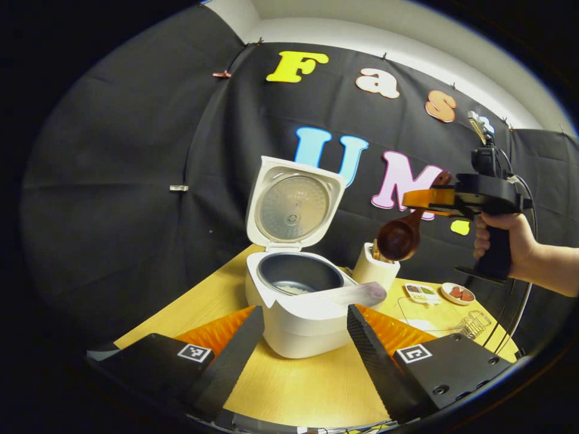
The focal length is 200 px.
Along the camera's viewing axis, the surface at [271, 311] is 26.8cm out.
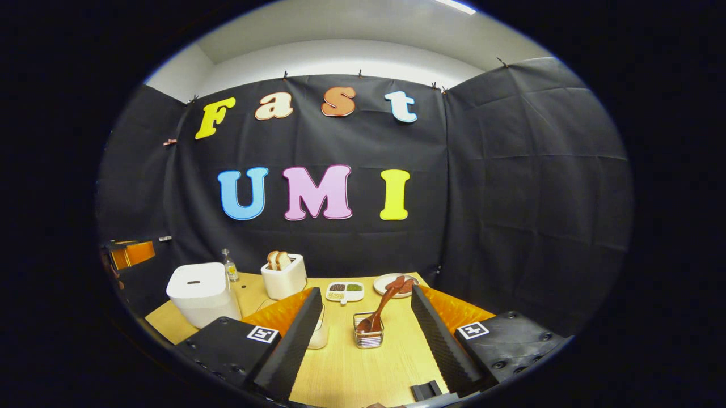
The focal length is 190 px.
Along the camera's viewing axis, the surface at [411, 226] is 104.0cm out.
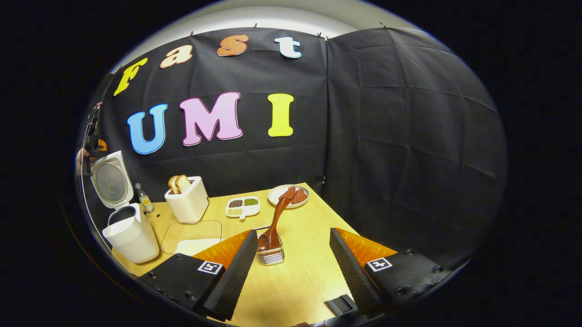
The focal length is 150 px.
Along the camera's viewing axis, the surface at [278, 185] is 97.3cm out.
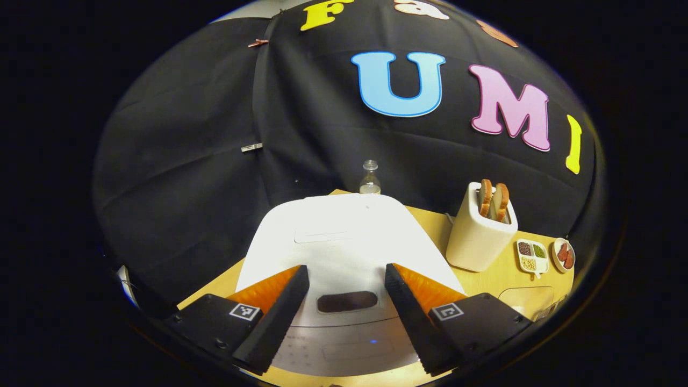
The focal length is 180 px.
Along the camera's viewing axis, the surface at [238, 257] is 75.0cm out.
